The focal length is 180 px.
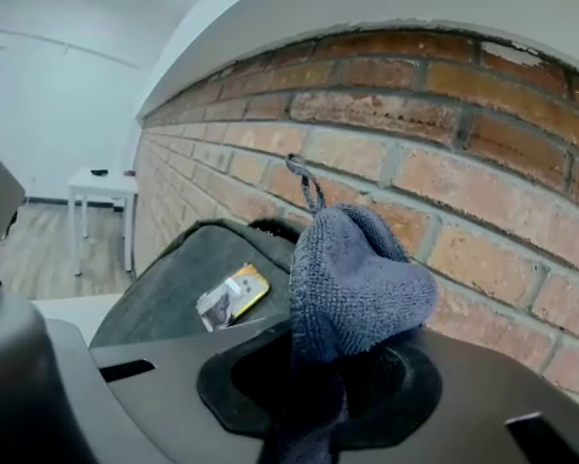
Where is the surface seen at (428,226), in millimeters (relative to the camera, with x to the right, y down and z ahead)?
(127, -4, 139)

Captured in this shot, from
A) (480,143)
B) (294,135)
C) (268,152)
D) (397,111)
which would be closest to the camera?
(480,143)

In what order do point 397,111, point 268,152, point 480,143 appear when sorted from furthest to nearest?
point 268,152
point 397,111
point 480,143

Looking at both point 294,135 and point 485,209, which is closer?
point 485,209

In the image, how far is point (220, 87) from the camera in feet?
1.392

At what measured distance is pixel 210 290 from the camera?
178mm

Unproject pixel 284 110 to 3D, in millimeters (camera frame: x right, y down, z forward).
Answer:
(-13, -191, 259)

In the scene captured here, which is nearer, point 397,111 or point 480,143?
point 480,143

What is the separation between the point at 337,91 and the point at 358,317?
260 mm

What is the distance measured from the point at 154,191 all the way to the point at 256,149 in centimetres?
83.8

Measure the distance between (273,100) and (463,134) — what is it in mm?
288

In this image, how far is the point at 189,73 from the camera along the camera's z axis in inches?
16.91

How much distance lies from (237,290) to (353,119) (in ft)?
0.741

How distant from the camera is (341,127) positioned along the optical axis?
0.196 m

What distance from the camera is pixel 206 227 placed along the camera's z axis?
24.6 centimetres

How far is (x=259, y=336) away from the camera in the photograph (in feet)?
0.249

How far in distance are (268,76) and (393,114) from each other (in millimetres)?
267

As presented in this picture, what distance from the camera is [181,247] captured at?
234 millimetres

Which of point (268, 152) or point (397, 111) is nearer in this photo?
point (397, 111)

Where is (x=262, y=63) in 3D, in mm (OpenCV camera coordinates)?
(-71, -353, 306)

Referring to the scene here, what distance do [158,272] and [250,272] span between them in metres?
0.132

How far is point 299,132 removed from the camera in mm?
239

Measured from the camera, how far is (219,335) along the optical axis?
7.4 centimetres
